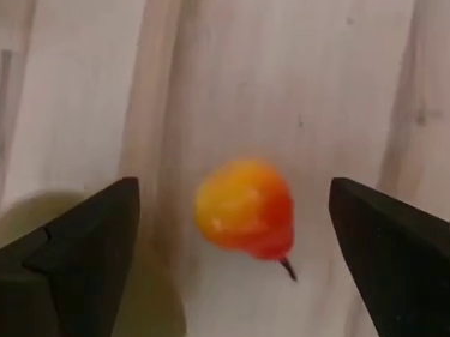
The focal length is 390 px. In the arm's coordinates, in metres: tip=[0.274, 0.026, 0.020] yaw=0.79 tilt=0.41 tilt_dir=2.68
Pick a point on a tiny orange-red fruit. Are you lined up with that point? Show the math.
Tiny orange-red fruit: at (245, 209)
Going straight down, the gripper lands at: (238, 197)
Error right in the image ~ 0.002 m
Error up in the image ~ -0.004 m
Image right, in the arm's axes = (cos(yaw), sin(yaw)) = (cos(0.79), sin(0.79)) = (0.704, 0.710)
Image up, in the arm's axes = (-sin(yaw), cos(yaw)) = (-0.710, 0.704)
Move = error right * image right + error up * image up = 0.002 * (0.704, 0.710) + (-0.004) * (-0.710, 0.704) = (0.004, -0.001) m
Goal = tip + move = (0.274, 0.026) + (0.004, -0.001) = (0.278, 0.025) m
Distance to move = sqrt(0.004**2 + (-0.001)**2) = 0.004 m
Lined up (within 0.02 m)? 0.004 < 0.02, so yes
